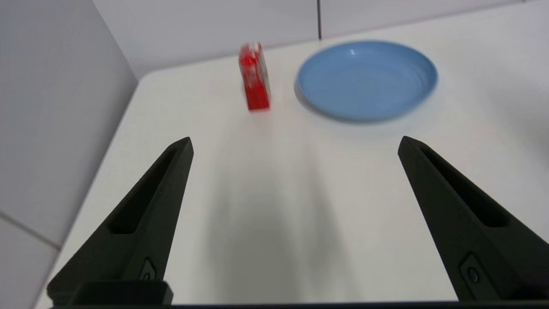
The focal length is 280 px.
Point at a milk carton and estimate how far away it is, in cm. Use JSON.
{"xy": [255, 77], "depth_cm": 38.3}
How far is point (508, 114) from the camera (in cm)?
34.2
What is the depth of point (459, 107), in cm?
36.4
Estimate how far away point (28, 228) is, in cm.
27.7
